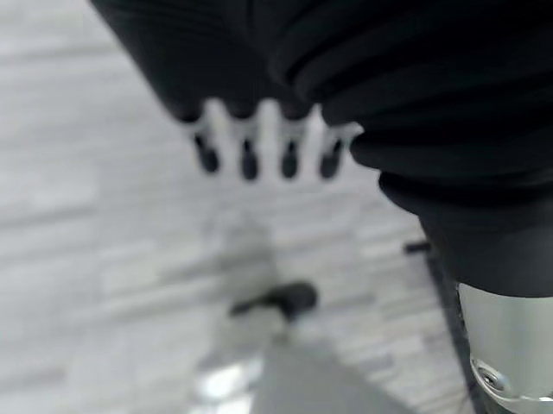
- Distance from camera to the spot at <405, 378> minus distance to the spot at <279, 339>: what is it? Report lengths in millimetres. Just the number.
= 148
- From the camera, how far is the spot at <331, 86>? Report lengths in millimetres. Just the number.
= 73
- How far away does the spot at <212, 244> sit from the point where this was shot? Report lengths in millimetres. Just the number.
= 531
